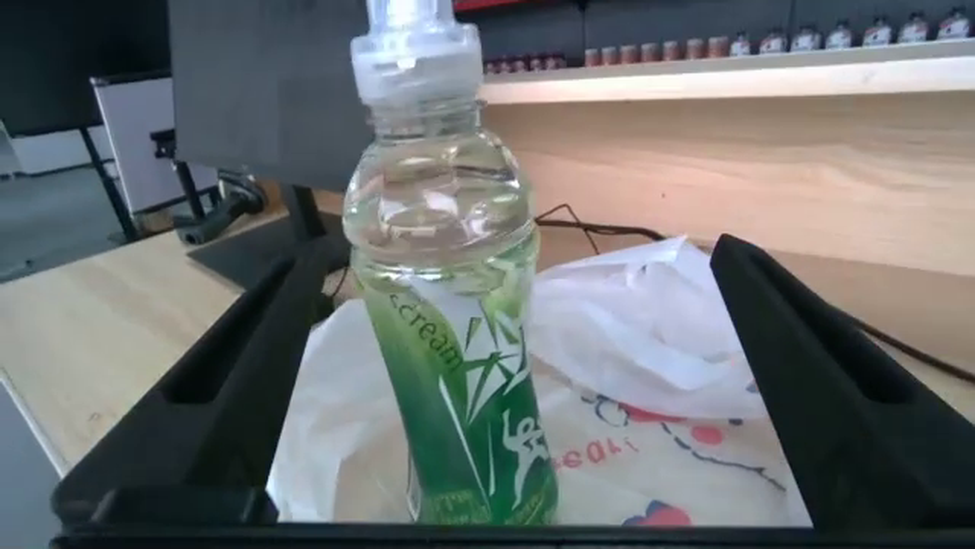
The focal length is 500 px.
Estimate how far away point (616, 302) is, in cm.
35.0
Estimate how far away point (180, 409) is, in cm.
7.3
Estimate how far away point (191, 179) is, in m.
1.163
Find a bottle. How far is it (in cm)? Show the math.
Pixel: (437, 221)
Edge pixels: (354, 269), (535, 256)
Span in the image = √((535 - 354)² + (269 - 256)²) = 181 px
Real span ≈ 6.2 cm
Distance from the camera = focal length · real span / span in the image = 500 · 6.2 / 181 = 17.1 cm
